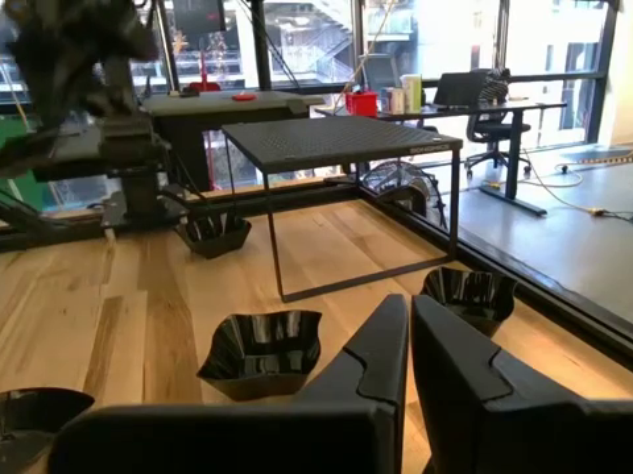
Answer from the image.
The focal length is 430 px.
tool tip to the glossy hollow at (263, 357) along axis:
20.4 cm
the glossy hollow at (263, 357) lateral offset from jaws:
left 10.2 cm
